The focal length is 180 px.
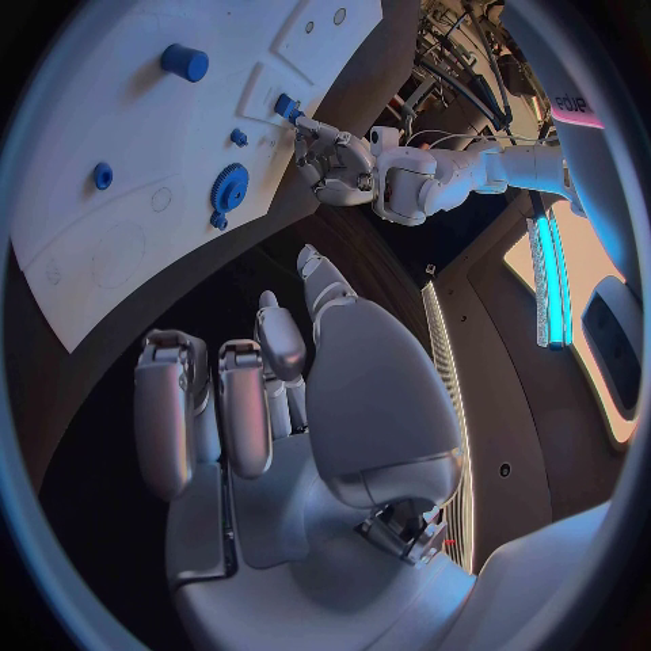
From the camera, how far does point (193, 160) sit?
0.424 feet

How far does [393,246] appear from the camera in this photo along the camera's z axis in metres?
2.836

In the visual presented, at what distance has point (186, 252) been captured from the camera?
21.5cm

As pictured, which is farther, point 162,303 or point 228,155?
point 162,303

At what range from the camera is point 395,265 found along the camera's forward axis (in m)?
2.644

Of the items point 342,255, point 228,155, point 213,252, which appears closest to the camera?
point 228,155

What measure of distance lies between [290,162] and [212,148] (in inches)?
8.32

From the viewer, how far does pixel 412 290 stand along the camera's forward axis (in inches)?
106.65

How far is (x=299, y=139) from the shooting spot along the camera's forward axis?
0.231 m

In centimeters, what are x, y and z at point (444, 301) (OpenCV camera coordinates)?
(178.3, -27.3, 228.5)

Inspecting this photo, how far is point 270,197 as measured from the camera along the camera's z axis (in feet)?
1.107

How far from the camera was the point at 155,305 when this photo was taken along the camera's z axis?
215mm

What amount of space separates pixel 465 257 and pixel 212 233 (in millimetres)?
3343

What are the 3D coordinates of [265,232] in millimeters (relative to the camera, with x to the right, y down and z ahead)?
(-149, -201, 458)

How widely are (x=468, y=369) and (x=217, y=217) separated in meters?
2.037

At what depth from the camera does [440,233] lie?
2512 mm

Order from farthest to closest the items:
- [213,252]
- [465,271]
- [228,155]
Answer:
[465,271] → [213,252] → [228,155]

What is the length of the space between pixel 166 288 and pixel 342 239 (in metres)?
1.606

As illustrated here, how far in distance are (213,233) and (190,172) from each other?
119 mm

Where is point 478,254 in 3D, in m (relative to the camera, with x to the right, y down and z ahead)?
(2.376, -0.859, 2.078)

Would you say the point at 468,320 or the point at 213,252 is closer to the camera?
the point at 213,252

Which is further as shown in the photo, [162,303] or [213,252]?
[213,252]

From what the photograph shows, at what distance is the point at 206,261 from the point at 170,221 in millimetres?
145
